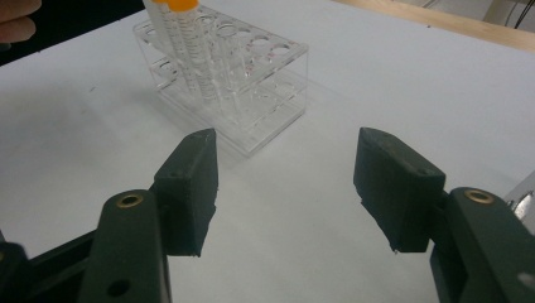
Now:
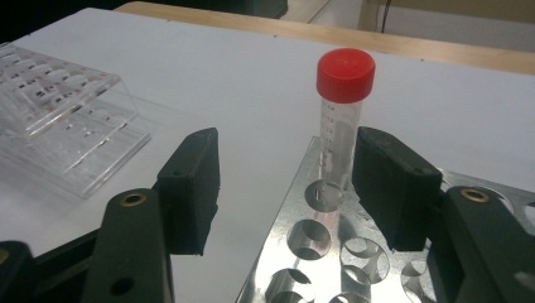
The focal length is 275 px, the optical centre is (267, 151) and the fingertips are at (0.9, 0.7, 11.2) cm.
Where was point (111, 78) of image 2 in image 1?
[300, 49]
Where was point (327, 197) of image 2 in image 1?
out of view
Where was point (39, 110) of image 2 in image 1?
[237, 69]
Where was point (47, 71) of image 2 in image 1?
[234, 31]
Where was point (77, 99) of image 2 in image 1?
[269, 64]
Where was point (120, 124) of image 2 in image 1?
[289, 95]
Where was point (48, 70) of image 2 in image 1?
[234, 30]
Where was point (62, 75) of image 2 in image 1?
[249, 37]
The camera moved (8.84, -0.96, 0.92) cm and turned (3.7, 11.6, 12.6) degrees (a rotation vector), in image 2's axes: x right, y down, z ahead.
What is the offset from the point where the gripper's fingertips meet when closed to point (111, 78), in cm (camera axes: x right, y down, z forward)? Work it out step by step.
Same point in image 1: (300, 49)
Lens distortion: small
Corrected for the turn = (300, 49) rotated by (-3.7, -11.6, -12.6) degrees = (224, 70)
Disparity in x = 224 - 111 = 113 px
Pixels from centre = 224 - 267 = -43 px
Depth = (focal length · move right - pixels from centre · move ahead) / disparity = (275 · 8.84 - (-43) · 0.92) / 113 = (2431 - (-39.56)) / 113 = 2470.56 / 113 = 21.9 cm
Right of the camera = (x - centre x) · depth / focal length = (111 - 267) · 21.9 / 275 = -12.4 cm
Down from the camera = (y - centre y) · depth / focal length = (78 - 151) · 21.9 / 275 = -5.8 cm
From the fingertips = (right, down, depth) - fingertips = (-12.4, -5.8, 21.9) - (0.9, 0.7, 11.2) = (-13.3, -6.5, 10.7) cm
If I closed now, would that point be between the fingertips? no
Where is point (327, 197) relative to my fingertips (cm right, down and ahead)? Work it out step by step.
Same point in image 1: out of view, so can't triangulate
Estimated depth ≈ 13.1 cm
Right of the camera = (x - centre x) · depth / focal length = (327 - 267) · 13.1 / 275 = 2.9 cm
Down from the camera = (y - centre y) · depth / focal length = (197 - 151) · 13.1 / 275 = 2.2 cm
From the fingertips = (right, down, depth) - fingertips = (2.9, 2.2, 13.1) - (0.9, 0.7, 11.2) = (2.0, 1.5, 1.9) cm
If I closed now, would that point be between the fingertips? no
